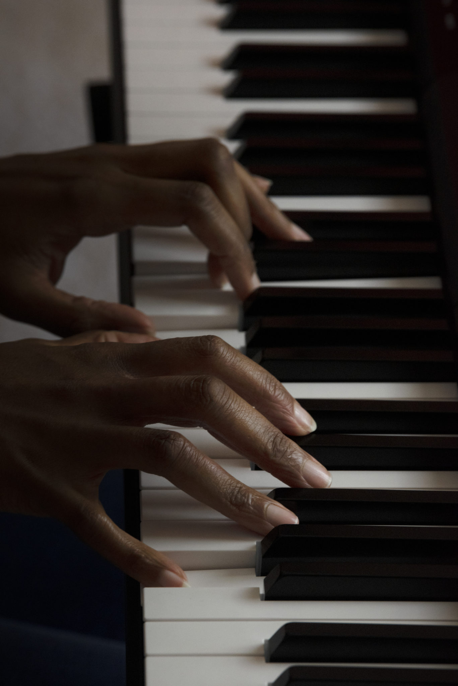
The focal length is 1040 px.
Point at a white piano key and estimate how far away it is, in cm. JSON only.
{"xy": [242, 106], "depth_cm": 54.1}
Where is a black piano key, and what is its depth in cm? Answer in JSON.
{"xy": [342, 303], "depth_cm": 46.6}
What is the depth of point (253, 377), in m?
0.413
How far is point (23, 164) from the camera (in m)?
0.501
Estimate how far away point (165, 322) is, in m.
0.470
